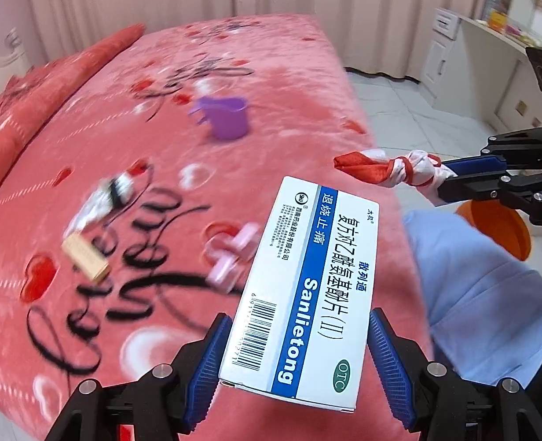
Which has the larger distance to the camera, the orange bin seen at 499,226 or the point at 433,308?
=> the orange bin seen at 499,226
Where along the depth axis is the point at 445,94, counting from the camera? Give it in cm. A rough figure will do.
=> 137 centimetres
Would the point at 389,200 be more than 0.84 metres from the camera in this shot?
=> no
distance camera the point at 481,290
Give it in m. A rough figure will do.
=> 0.23 metres
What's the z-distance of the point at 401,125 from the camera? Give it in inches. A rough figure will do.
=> 52 inches
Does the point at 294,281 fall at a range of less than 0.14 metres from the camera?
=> yes
